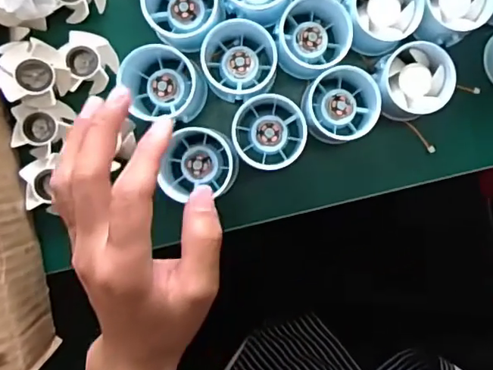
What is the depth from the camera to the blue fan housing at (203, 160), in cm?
37.1
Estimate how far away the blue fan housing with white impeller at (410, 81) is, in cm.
39.1
